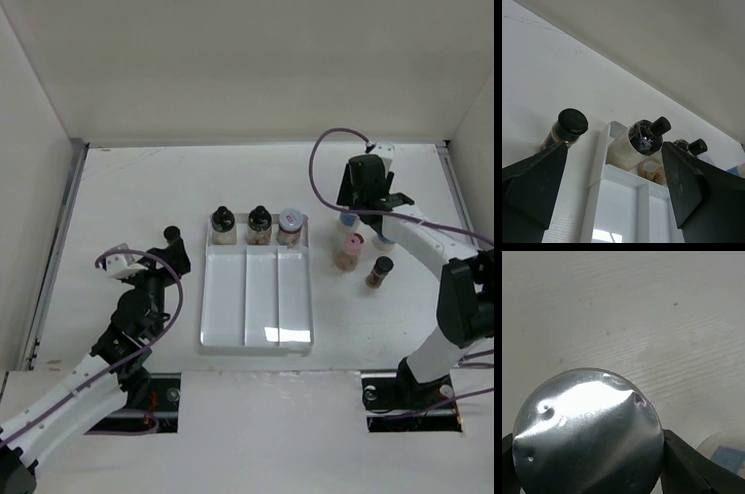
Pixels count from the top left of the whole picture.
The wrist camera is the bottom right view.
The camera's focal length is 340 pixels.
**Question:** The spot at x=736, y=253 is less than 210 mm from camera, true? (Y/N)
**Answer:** N

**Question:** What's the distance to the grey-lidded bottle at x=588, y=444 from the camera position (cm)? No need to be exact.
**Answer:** about 12 cm

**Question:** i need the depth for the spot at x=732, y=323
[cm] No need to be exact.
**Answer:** about 29 cm

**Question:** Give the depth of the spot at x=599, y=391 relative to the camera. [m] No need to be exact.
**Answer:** about 0.12 m

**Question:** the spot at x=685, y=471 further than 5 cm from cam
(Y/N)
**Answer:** Y

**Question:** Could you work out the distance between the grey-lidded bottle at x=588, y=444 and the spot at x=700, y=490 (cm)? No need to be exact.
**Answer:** about 5 cm

